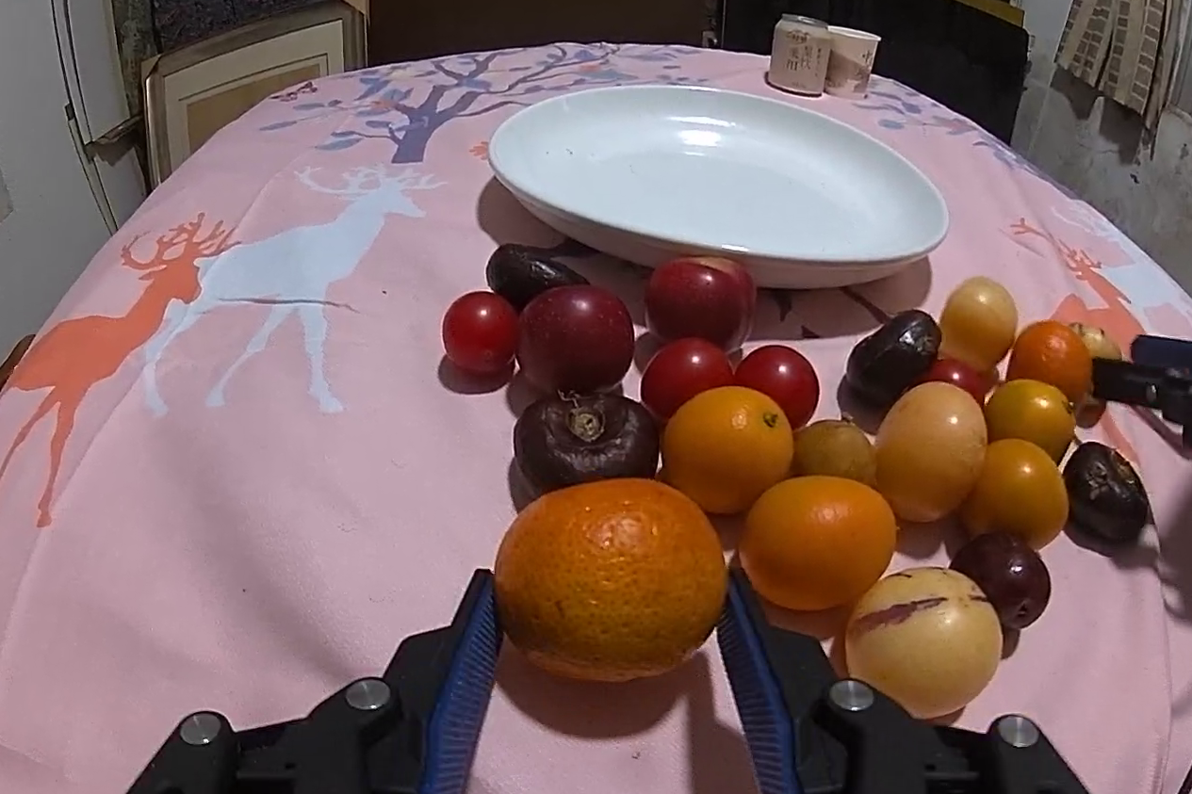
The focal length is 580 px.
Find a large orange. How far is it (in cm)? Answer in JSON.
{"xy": [612, 548], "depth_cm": 10.2}
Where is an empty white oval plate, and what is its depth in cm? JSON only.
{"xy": [711, 190], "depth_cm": 30.8}
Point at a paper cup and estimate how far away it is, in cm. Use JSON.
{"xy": [852, 64], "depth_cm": 51.5}
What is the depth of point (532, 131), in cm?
31.5
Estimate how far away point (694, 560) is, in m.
0.106
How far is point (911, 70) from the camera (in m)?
1.184
